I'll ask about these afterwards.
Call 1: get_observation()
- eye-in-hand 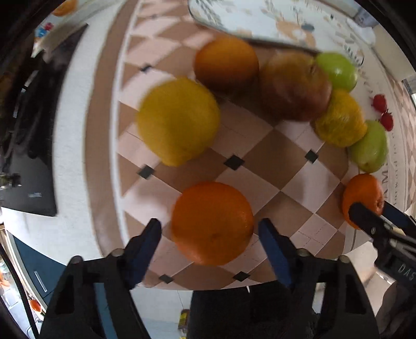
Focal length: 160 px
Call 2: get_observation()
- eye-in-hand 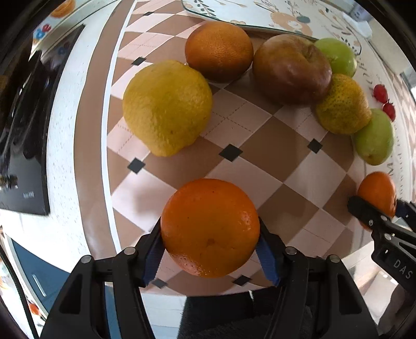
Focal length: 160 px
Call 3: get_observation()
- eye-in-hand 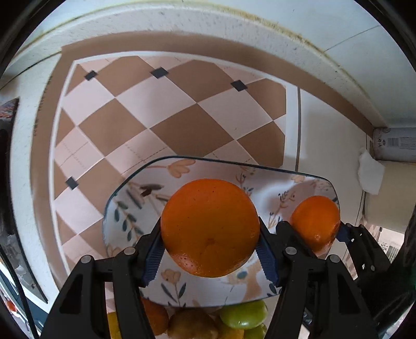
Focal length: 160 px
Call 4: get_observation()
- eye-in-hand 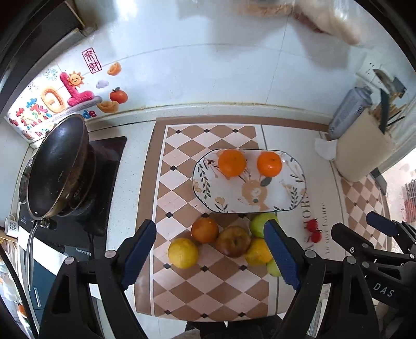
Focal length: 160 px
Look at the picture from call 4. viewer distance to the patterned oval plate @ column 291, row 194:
13.9 inches
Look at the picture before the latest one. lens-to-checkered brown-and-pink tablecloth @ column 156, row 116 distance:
5.3 inches
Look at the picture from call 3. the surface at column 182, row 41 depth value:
5.0 inches
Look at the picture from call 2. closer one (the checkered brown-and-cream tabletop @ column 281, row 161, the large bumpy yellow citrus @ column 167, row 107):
the large bumpy yellow citrus
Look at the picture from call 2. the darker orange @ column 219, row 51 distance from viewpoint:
3.3 inches
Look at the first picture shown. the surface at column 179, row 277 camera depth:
5.7 inches
